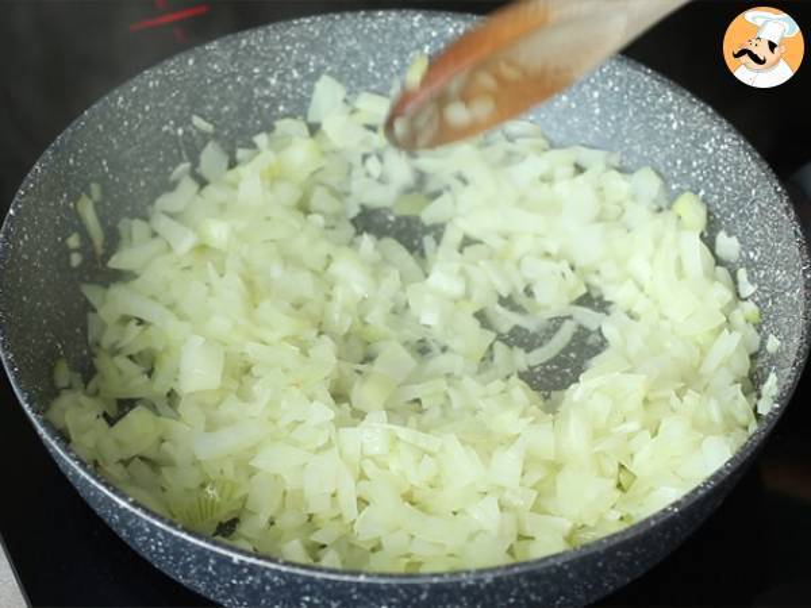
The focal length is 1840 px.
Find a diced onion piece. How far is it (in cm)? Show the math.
Position in the image: (200, 365)
Opposite edges: (192, 392), (204, 339)
Span in pixels = sqrt((204 - 192)**2 + (392 - 339)**2) = 54 px
Actual span ~ 1.7 cm
Distance = focal length * actual span / span in pixels = 1840 * 1.7 / 54 = 57.9 cm
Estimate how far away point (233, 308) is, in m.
0.60
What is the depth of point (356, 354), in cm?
60.6
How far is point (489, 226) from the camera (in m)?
0.64
